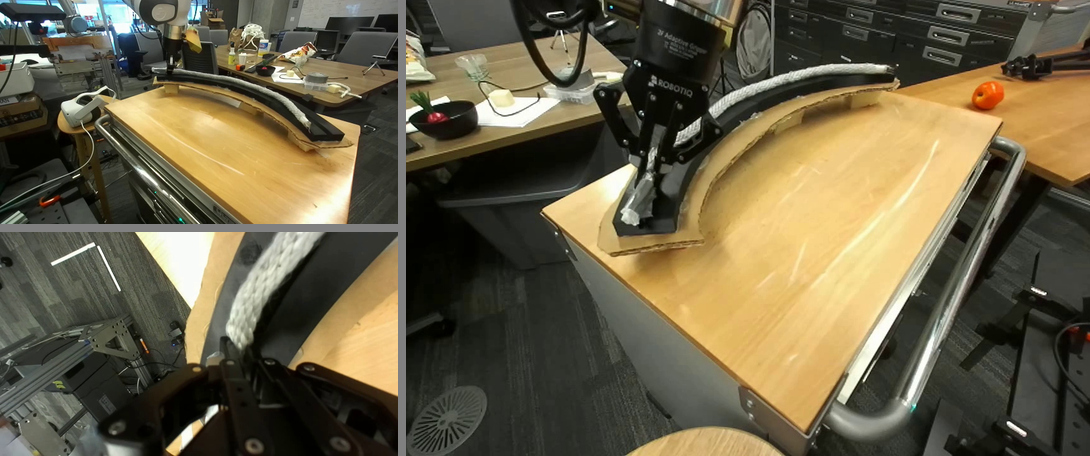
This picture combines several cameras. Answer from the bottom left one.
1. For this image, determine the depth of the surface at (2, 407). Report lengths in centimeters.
93.6 centimeters
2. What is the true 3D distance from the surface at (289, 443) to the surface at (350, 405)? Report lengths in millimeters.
46 millimeters
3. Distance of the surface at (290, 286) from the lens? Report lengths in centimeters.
14.2 centimeters
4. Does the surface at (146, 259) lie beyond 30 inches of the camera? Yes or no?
Yes
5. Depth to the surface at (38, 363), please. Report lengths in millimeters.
1216 millimeters
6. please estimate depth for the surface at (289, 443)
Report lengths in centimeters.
8.0 centimeters
